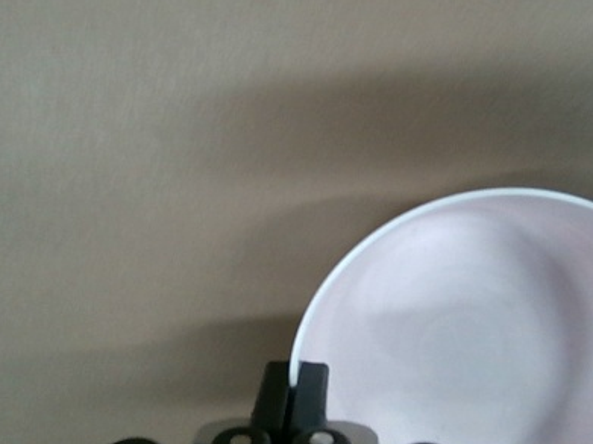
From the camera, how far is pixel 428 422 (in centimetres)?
19.9

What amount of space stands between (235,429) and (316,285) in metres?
0.079

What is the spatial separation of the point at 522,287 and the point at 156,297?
12.1 cm

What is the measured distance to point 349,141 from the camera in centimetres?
18.8

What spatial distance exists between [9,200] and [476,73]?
157 millimetres

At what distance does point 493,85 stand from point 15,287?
171mm

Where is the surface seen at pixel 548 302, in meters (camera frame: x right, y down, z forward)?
(0.082, 0.026, 0.187)

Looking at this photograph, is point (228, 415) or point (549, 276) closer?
point (549, 276)

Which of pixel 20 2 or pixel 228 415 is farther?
pixel 228 415

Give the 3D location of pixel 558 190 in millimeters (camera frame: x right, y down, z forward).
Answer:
(86, -10, 188)

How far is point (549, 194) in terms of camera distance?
148mm

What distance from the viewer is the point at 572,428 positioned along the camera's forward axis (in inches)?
7.24

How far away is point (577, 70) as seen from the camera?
0.592 ft

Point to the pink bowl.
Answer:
[525,359]

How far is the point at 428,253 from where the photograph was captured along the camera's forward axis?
0.189 meters

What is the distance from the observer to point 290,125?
18.8cm

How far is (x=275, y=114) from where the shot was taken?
188 mm
